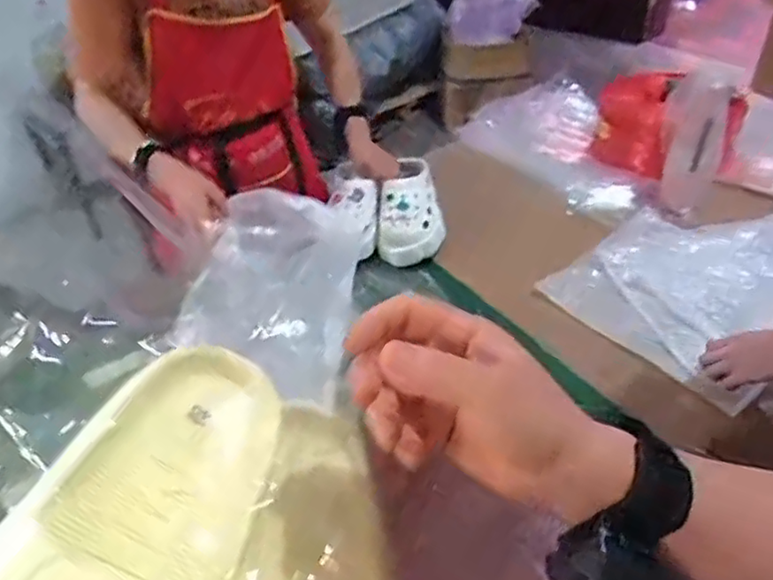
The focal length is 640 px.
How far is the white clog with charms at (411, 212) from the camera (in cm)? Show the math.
Endpoints: (410, 157), (410, 266)
Real size ≈ 21.0 cm
Apparent size = 266 - 157 = 109 px
Depth = focal length · real size / apparent size = 640 · 21.0 / 109 = 123.3 cm
